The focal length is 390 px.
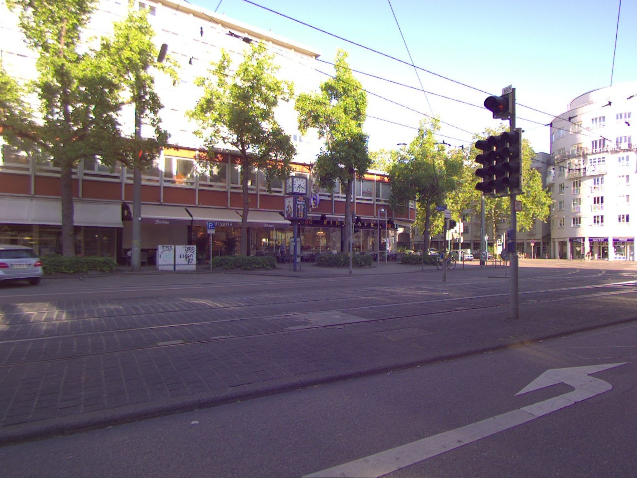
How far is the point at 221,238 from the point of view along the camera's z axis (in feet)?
97.7

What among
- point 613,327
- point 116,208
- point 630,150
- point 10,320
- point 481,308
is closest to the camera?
point 613,327

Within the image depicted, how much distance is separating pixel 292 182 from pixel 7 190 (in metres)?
15.7

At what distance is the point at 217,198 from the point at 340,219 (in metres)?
9.07

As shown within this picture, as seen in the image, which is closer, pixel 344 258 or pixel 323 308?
pixel 323 308

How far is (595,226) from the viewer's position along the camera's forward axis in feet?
187

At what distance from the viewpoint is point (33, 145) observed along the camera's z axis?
23.3 m

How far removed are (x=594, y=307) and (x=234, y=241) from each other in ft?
86.4

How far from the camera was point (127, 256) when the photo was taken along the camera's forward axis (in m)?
25.9

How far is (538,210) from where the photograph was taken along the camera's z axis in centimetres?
5961

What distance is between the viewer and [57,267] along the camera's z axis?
18.9m

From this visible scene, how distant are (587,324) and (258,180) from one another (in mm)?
25992

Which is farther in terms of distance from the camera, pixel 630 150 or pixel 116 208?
pixel 630 150

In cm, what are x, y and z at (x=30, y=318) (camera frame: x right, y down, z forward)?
(-520, 139, 737)

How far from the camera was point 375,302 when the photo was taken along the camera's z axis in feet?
30.9

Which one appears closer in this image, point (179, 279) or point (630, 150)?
point (179, 279)

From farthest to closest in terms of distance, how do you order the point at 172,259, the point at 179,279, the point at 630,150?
the point at 630,150, the point at 172,259, the point at 179,279

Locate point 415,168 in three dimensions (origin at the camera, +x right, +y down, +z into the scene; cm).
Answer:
(798, -556, 3192)

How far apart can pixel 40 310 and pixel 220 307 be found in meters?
3.59

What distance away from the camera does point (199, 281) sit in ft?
59.1

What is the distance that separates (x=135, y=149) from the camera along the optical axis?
19.7 metres

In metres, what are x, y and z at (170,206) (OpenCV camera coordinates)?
(-9.77, -2.04, 26.57)

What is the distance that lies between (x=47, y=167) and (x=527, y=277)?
26.4 metres
